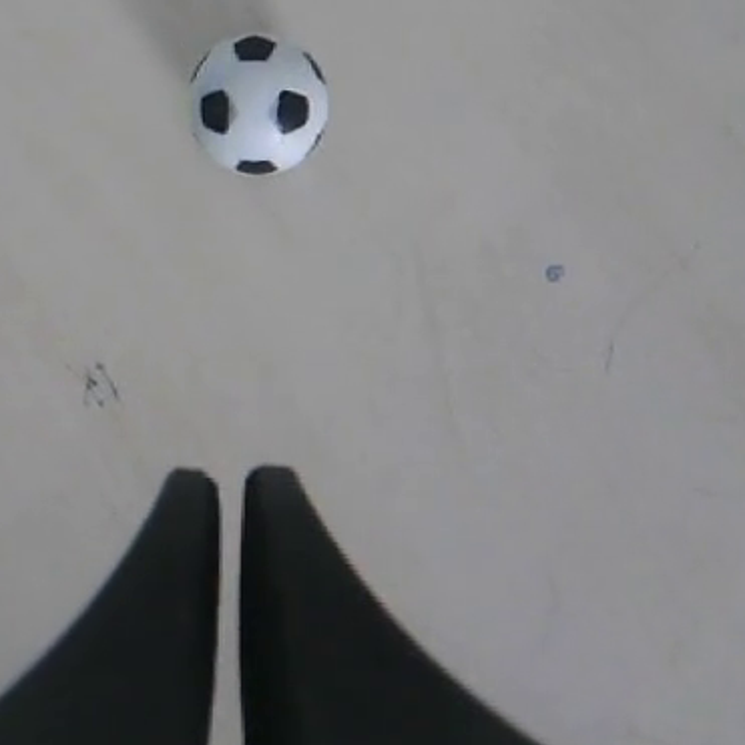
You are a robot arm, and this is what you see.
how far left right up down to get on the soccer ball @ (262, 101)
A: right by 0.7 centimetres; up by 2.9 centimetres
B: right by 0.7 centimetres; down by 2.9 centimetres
A
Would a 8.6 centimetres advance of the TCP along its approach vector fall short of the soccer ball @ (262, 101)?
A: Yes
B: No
A
